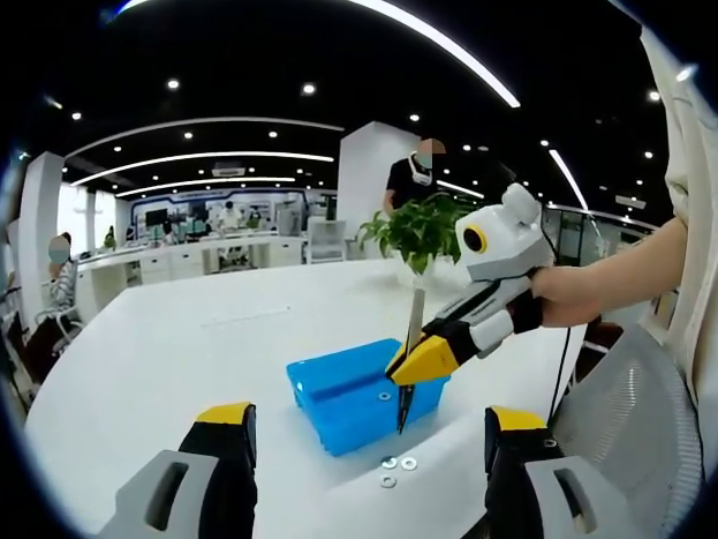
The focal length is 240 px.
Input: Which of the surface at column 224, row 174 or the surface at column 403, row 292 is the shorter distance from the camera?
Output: The surface at column 403, row 292
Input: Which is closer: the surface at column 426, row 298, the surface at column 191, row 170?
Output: The surface at column 426, row 298
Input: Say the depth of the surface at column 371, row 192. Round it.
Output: 3.1 m
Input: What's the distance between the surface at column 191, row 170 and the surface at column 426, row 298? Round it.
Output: 5.7 m
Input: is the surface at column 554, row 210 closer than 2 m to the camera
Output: No
